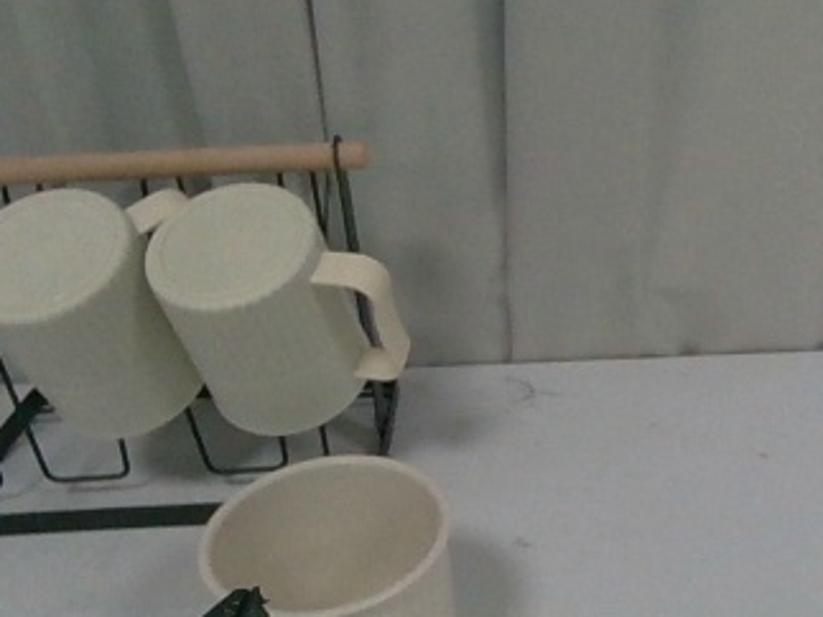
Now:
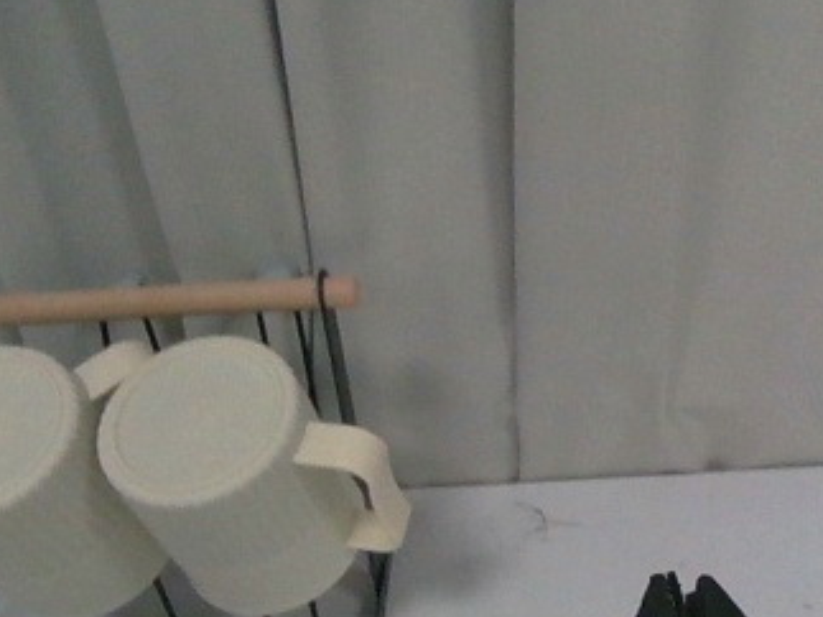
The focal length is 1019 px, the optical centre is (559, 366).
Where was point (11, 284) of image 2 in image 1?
[69, 152]
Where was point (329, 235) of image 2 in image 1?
[344, 120]
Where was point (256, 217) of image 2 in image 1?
[279, 100]
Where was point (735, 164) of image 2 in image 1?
[698, 57]
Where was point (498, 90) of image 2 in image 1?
out of view
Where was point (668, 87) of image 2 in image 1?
out of view
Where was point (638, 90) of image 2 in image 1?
out of view
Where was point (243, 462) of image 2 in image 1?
[268, 277]
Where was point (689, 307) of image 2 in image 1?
[660, 192]
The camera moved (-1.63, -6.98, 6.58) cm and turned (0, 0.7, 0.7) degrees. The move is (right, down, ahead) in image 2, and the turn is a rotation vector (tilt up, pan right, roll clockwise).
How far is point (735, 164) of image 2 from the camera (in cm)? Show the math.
In image 1: (698, 57)
Lens distortion: small
Corrected for the turn = (698, 57) rotated by (0, -0.7, -0.7) degrees = (682, 56)
Disparity in y = 56 − 164 = -108 px
Pixels from centre = 56 − 366 = -310 px
Depth = (focal length × move down − pixels from centre × move ahead) / disparity = (1019 × (-6.98) − (-310) × 6.58) / (-108) = (-7112.62 − (-2039.8)) / (-108) = -5072.82 / (-108) = 47.0 cm
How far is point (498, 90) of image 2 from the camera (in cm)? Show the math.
In image 1: out of view, so can't triangulate
Depth ≈ 44.0 cm
